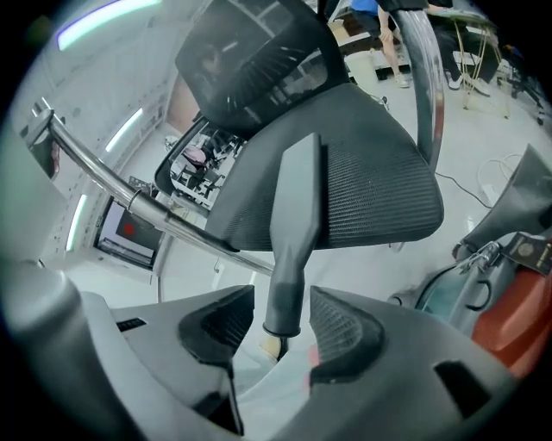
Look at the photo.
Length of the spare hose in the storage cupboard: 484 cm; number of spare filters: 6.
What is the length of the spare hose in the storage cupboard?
484 cm

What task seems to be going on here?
Handling a vacuum nozzle, perhaps to clean a chair

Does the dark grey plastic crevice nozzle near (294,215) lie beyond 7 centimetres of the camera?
Yes

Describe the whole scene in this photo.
A wide-angle camera looks past two gripper fingers at a dark grey nozzle in front of a black mesh office chair. A shiny metal tube crosses the left side, and a grey and red object sits at the lower right. Behind them is a bright room with ceiling lights, a screen and people's legs in the background.

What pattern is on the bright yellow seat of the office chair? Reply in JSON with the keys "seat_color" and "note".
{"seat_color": "black", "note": "The seat is not bright yellow; it is black with a fine ribbed texture."}

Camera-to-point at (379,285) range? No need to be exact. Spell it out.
Thirty-nine centimetres

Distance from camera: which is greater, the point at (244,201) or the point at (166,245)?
The point at (166,245)

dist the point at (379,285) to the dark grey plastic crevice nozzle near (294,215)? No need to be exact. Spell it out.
Forty-nine centimetres

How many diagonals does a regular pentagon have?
A regular pentagon has five diagonals.

